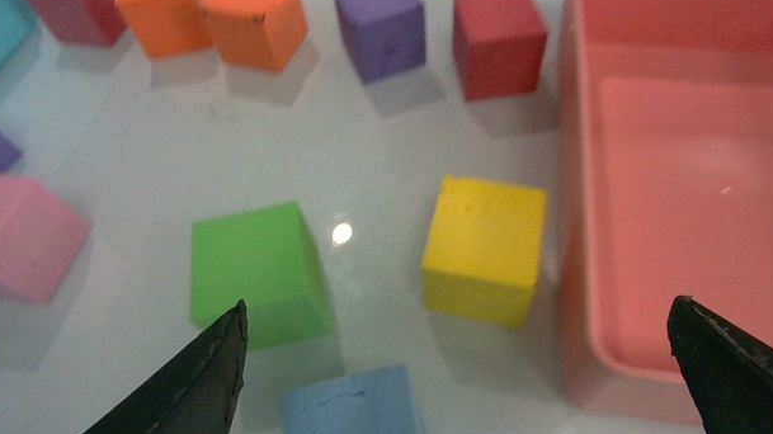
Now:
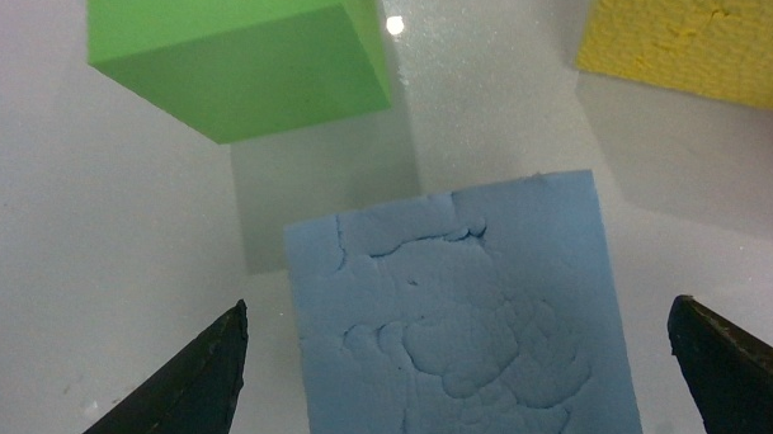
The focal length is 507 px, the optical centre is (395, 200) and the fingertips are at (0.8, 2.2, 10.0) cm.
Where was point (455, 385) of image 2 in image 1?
out of view
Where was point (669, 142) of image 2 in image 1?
[475, 347]
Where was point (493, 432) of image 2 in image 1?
out of view
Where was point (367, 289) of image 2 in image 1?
[315, 419]
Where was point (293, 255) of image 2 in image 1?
[284, 405]
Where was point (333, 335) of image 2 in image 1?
out of view
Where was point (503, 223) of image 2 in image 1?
[371, 387]
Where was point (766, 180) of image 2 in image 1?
[519, 366]
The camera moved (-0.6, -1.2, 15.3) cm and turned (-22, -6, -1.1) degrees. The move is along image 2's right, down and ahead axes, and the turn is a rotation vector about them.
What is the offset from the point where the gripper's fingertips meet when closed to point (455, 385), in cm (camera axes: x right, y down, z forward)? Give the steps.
In image 1: out of view, so can't triangulate
Depth ≈ 9.0 cm
Right of the camera = (x - centre x) × depth / focal length = (455 - 395) × 9.0 / 507 = 1.1 cm
Down from the camera = (y - centre y) × depth / focal length = (385 - 200) × 9.0 / 507 = 3.3 cm
Offset = (right, down, depth) - fingertips = (1.1, 3.3, 9.0) - (0.8, 2.2, 10.0) = (0.3, 1.1, -1.0) cm
Between the fingers? yes
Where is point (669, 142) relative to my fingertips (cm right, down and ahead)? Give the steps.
In image 1: (475, 347)
Lens distortion: small
With the camera's turn undone = (475, 347) rotated by (22, 6, 1.1) degrees = (526, 151)
Shift in x = 526 - 669 = -143 px
Pixels from centre = 526 - 395 = 131 px
Depth = (focal length × move right - pixels from centre × move ahead) / shift = (507 × (-0.6) - 131 × 15.3) / (-143) = (-304.2 - 2004.3) / (-143) = -2308.5 / (-143) = 16.1 cm
Right of the camera = (x - centre x) × depth / focal length = (669 - 395) × 16.1 / 507 = 8.7 cm
Down from the camera = (y - centre y) × depth / focal length = (142 - 200) × 16.1 / 507 = -1.8 cm
Offset = (right, down, depth) - fingertips = (8.7, -1.8, 16.1) - (0.8, 2.2, 10.0) = (7.9, -4.0, 6.1) cm
Between the fingers? no
